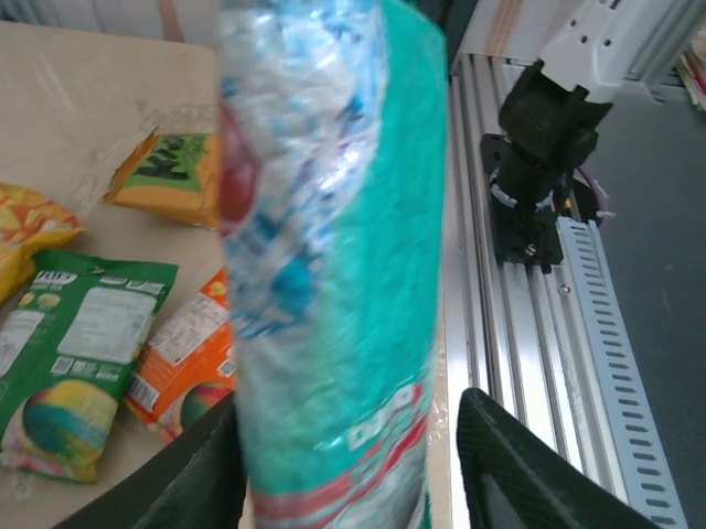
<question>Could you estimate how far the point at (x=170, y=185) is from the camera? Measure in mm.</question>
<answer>417</answer>
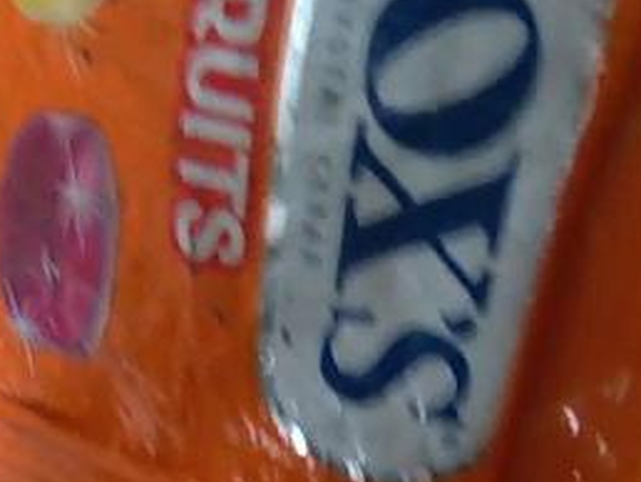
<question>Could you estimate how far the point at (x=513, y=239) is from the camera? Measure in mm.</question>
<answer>53</answer>
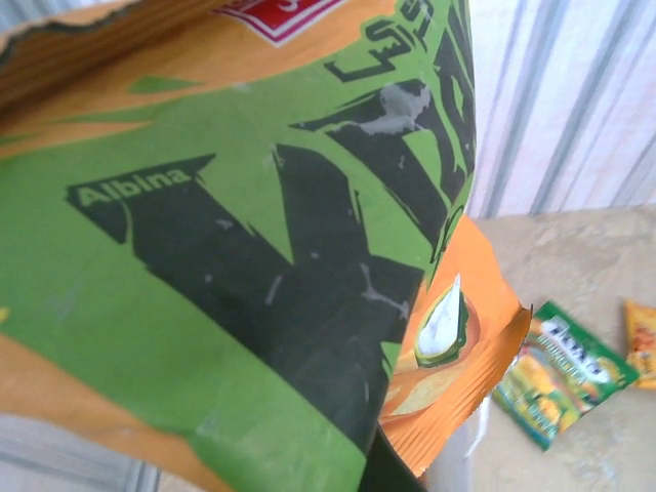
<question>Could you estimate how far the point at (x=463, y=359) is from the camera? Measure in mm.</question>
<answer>135</answer>
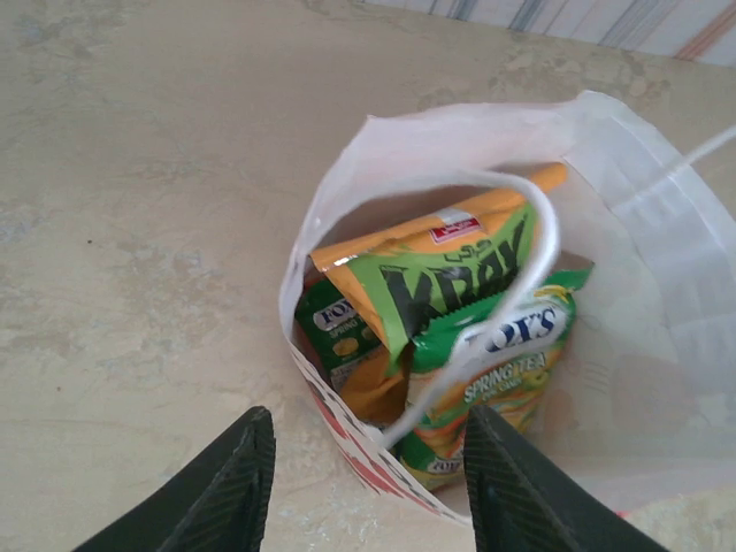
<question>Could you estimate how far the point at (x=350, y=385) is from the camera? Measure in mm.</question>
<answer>287</answer>
